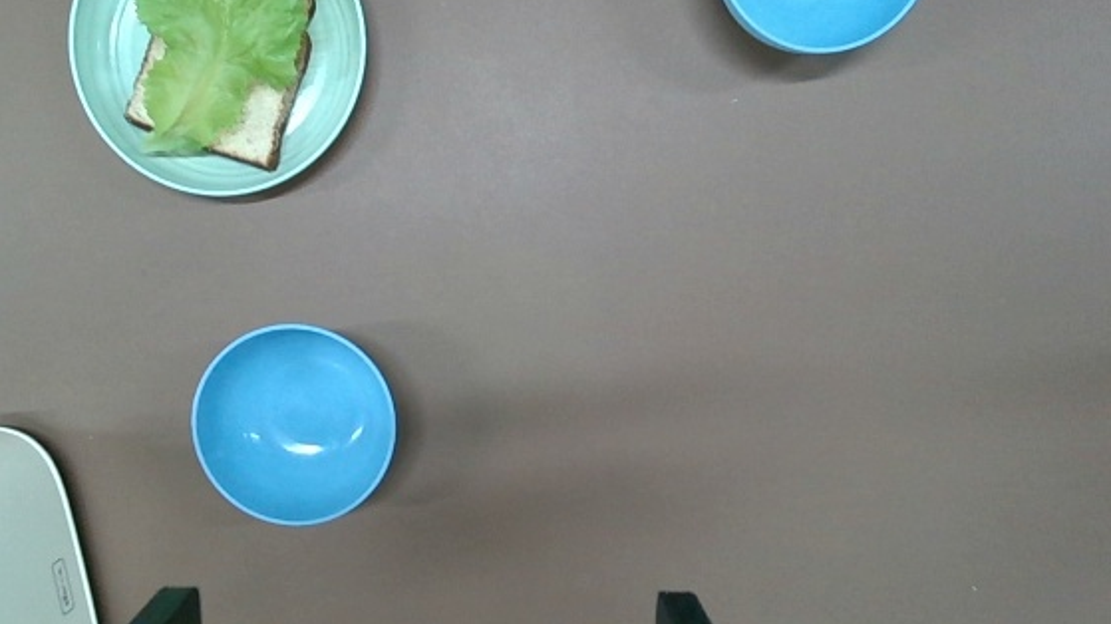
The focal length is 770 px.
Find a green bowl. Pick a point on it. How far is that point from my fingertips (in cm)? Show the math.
Where the fingertips would meet: pixel (432, 607), depth ≈ 16.4 cm
Green bowl: pixel (106, 30), depth ≈ 52.5 cm
Ahead = object depth - fingertip depth = 52.5 - 16.4 = 36.1 cm
Right of the fingertips ≈ -24.7 cm
Down from the fingertips ≈ -25.9 cm
Distance = √(ahead² + right² + down²) = √(36.1² + (-24.7)² + (-25.9)²) = 50.8 cm
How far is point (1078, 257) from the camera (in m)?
0.54
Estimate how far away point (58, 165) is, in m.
0.55
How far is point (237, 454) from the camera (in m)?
0.53
